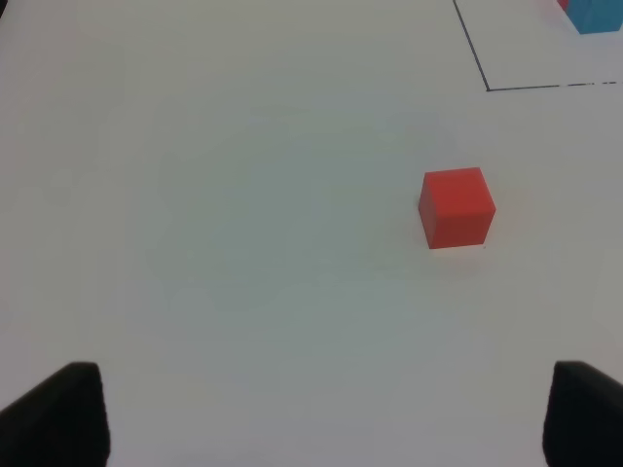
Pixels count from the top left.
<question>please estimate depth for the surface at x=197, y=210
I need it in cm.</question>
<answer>Approximately 44.7 centimeters.</answer>
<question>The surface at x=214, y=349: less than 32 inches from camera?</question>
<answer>Yes.</answer>
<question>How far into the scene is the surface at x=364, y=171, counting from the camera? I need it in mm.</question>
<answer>Maybe 466 millimeters.</answer>
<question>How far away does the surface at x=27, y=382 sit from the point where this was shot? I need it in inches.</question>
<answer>14.2 inches, roughly.</answer>
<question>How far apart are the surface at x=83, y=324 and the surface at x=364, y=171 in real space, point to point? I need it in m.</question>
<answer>It's about 0.232 meters.</answer>
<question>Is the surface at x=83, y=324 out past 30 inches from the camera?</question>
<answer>No.</answer>
